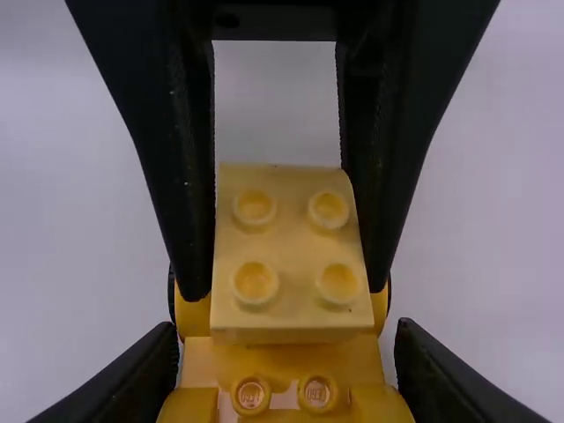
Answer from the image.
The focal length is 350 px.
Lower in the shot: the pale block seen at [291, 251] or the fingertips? The fingertips
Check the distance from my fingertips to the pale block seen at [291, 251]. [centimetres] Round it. About 3 cm
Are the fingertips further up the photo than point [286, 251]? No
